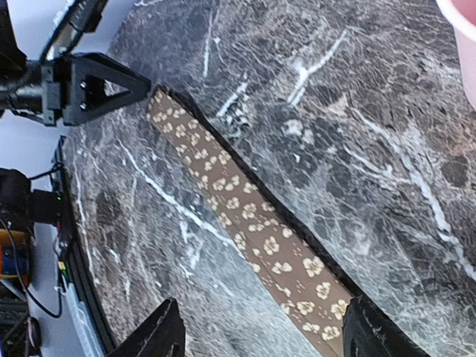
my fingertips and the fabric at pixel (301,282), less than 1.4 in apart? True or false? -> false
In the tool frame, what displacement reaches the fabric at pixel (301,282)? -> right by 0.9 in, down by 1.8 in and forward by 2.2 in
